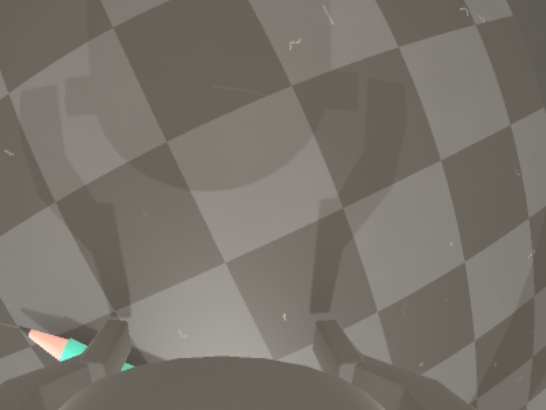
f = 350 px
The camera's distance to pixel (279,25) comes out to 13.4 cm.
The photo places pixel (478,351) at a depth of 18.0 cm.
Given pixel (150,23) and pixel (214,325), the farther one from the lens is pixel (214,325).
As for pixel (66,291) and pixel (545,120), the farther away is pixel (545,120).
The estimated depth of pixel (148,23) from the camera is 12.5 cm.
